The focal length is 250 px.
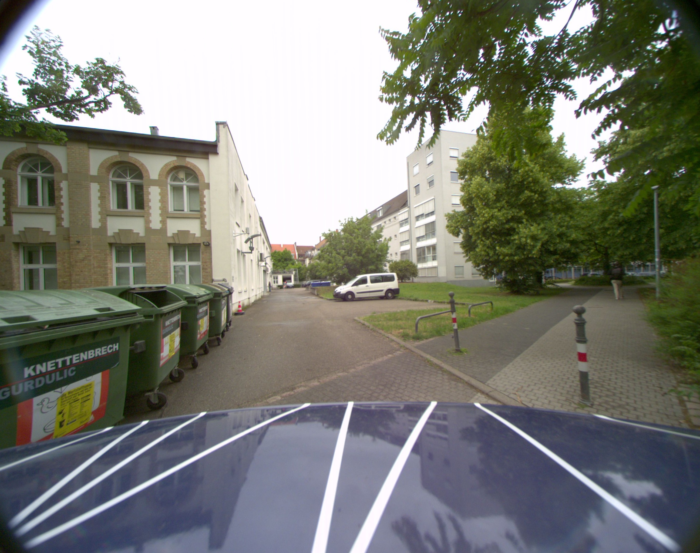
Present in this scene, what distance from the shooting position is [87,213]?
9843 millimetres

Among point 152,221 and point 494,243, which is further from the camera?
point 494,243

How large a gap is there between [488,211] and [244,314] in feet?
48.9

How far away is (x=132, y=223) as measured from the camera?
10.3 meters

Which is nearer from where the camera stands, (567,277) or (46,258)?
(46,258)

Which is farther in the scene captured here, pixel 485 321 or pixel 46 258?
pixel 46 258

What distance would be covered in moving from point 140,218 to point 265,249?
26256 millimetres

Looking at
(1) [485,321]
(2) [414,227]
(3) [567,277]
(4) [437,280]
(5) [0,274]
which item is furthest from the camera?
(3) [567,277]

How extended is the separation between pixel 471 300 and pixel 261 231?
24.0 metres

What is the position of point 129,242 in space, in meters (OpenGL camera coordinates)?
(-9.23, 1.53, -10.23)

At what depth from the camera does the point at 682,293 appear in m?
3.68

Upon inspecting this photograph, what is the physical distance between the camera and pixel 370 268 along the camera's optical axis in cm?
2428

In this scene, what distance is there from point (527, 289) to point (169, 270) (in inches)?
803

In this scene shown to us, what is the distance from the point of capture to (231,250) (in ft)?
37.9

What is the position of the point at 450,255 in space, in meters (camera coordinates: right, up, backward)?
(12.66, 3.01, -31.39)

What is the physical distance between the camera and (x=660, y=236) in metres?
13.1

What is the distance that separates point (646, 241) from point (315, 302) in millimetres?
18300

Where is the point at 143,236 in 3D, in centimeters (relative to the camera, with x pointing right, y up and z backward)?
(-883, 183, -1043)

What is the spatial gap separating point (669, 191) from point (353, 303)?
14.6m

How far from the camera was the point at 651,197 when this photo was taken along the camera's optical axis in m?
2.29

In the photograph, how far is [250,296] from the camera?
1642 cm

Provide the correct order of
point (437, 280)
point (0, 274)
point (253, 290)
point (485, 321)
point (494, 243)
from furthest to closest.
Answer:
1. point (437, 280)
2. point (253, 290)
3. point (494, 243)
4. point (0, 274)
5. point (485, 321)

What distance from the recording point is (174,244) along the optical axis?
35.0 ft
